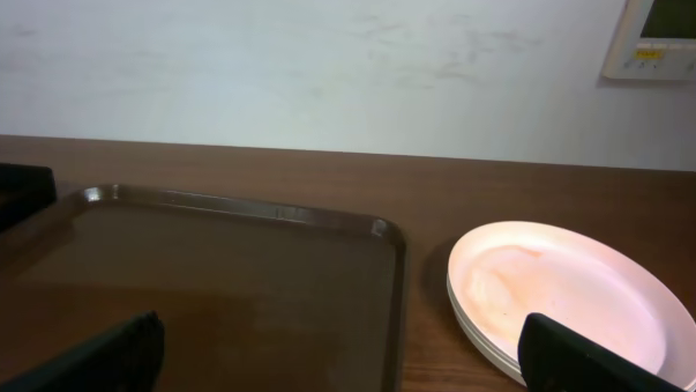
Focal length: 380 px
- the thermostat panel @ column 670, row 29 range from camera: 507 mm
- point column 595, row 244 distance from lens: 368 mm
- closer: point column 576, row 147 or point column 116, row 290: point column 116, row 290
- point column 595, row 244 / the thermostat panel @ column 670, row 29 distance: 360 mm
- greater camera distance (point column 217, row 81, point column 179, row 185): point column 217, row 81
- distance camera to point column 471, row 154: 624 mm
- camera depth of point column 31, row 143: 616 mm
